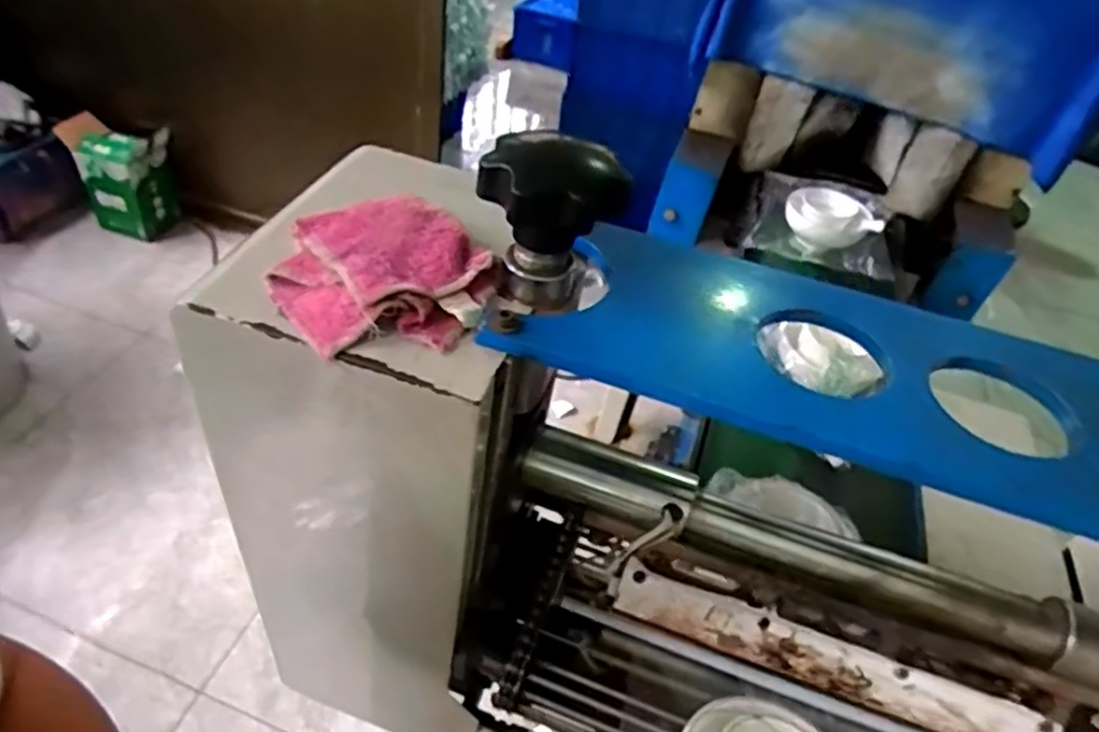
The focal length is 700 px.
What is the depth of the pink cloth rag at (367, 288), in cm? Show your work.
Edge pixels: (265, 276), (495, 274)
Real span ≈ 12.5 cm
Apparent span = √((495 - 265)² + (276 - 274)²) = 230 px
Distance = focal length × real span / apparent span = 700 × 12.5 / 230 = 38.0 cm
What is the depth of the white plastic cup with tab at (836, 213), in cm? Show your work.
Edge pixels: (786, 198), (882, 232)
Real span ≈ 14.5 cm
Apparent span = √((882 - 786)² + (232 - 198)²) = 102 px
Distance = focal length × real span / apparent span = 700 × 14.5 / 102 = 99.5 cm
